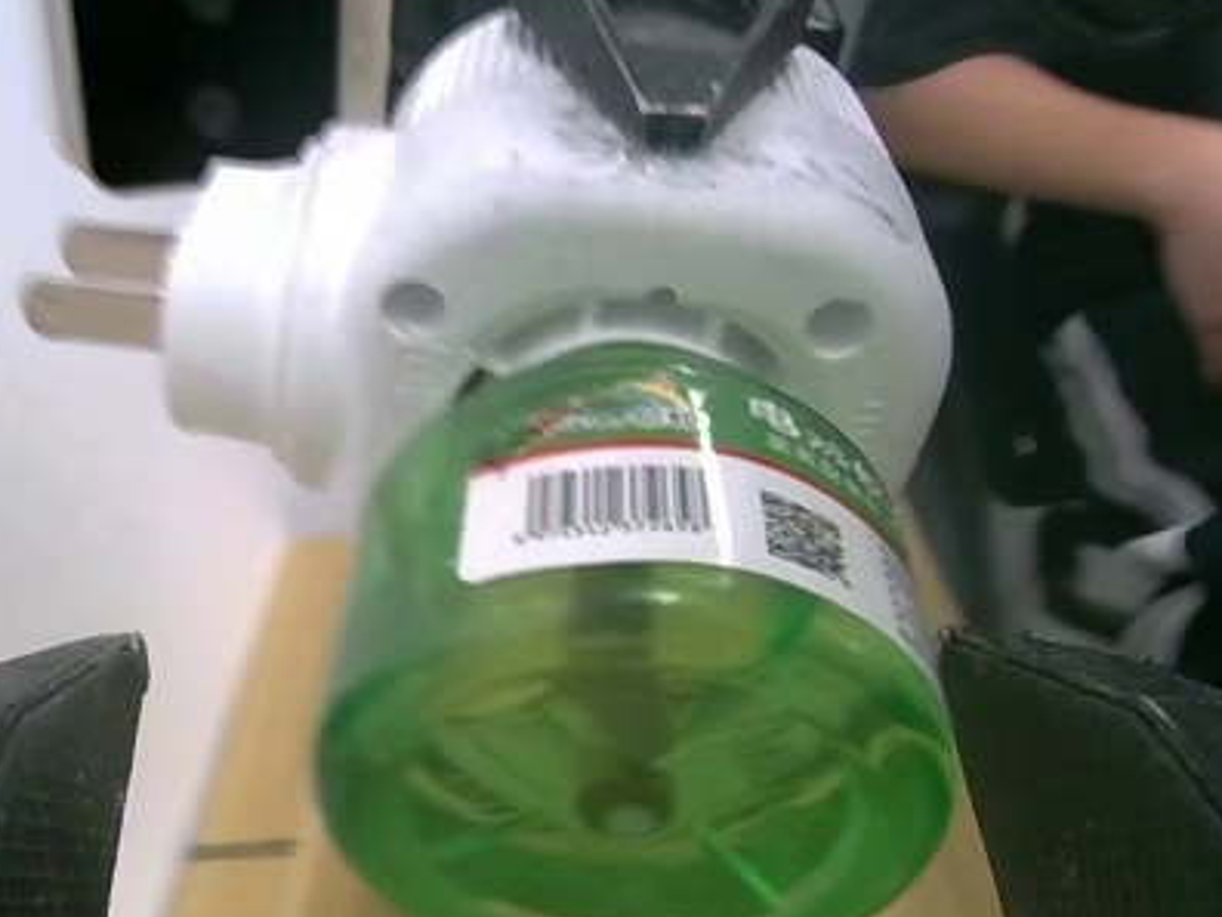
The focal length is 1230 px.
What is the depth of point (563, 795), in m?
0.096
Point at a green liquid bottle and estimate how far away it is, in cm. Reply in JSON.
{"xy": [640, 736], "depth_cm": 9.2}
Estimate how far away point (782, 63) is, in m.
0.116
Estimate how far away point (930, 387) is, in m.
0.112
